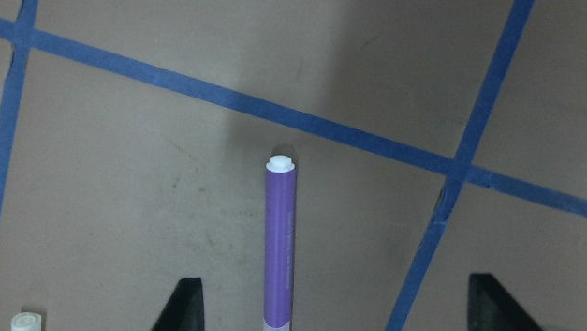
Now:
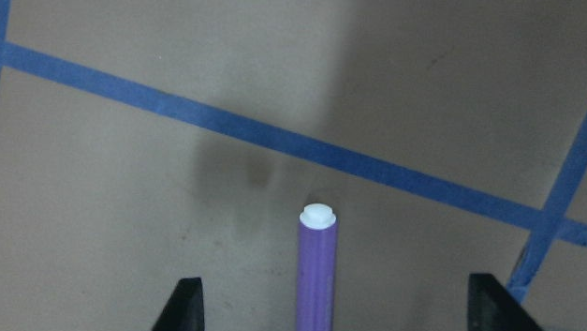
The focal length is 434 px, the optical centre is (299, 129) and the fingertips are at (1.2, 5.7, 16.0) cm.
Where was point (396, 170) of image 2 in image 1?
[341, 128]
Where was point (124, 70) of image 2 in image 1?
[128, 51]
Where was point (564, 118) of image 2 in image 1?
[466, 86]
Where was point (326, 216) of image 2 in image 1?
[286, 163]
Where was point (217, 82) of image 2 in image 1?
[201, 60]
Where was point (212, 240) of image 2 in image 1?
[197, 187]
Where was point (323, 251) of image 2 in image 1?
[285, 193]
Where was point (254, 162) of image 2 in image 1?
[230, 123]
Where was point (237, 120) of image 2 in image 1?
[217, 90]
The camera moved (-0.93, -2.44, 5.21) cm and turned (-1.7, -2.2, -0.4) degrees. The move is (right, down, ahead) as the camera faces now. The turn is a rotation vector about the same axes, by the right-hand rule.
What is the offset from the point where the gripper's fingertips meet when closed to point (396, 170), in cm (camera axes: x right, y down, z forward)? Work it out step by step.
Same point in image 1: (341, 128)
Lens distortion: small
Without the rotation = (341, 128) rotated by (1.7, 2.2, 0.4) degrees = (358, 115)
Parallax in y = 115 − 170 = -55 px
Pixels from centre = 115 − 129 = -14 px
Depth = (focal length × move down − pixels from centre × move ahead) ÷ parallax = (434 × (-2.44) − (-14) × 5.21) ÷ (-55) = (-1058.96 − (-72.94)) ÷ (-55) = -986.02 ÷ (-55) = 17.9 cm
Right of the camera = (x − centre x) × depth ÷ focal length = (396 − 299) × 17.9 ÷ 434 = 4.0 cm
Down from the camera = (y − centre y) × depth ÷ focal length = (170 − 129) × 17.9 ÷ 434 = 1.7 cm
Offset = (right, down, depth) − fingertips = (4.0, 1.7, 17.9) − (1.2, 5.7, 16.0) = (2.8, -4.0, 1.9) cm
Between the fingers? no
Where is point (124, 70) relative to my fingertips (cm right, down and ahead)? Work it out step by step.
Same point in image 1: (128, 51)
Lens distortion: small
Without the rotation = (128, 51) rotated by (1.7, 2.2, 0.4) degrees = (147, 38)
Parallax in y = 38 − 70 = -32 px
Pixels from centre = 38 − 129 = -91 px
Depth = (focal length × move down − pixels from centre × move ahead) ÷ parallax = (434 × (-2.44) − (-91) × 5.21) ÷ (-32) = (-1058.96 − (-474.11)) ÷ (-32) = -584.85 ÷ (-32) = 18.3 cm
Right of the camera = (x − centre x) × depth ÷ focal length = (124 − 299) × 18.3 ÷ 434 = -7.4 cm
Down from the camera = (y − centre y) × depth ÷ focal length = (70 − 129) × 18.3 ÷ 434 = -2.5 cm
Offset = (right, down, depth) − fingertips = (-7.4, -2.5, 18.3) − (1.2, 5.7, 16.0) = (-8.6, -8.2, 2.3) cm
Between the fingers? no
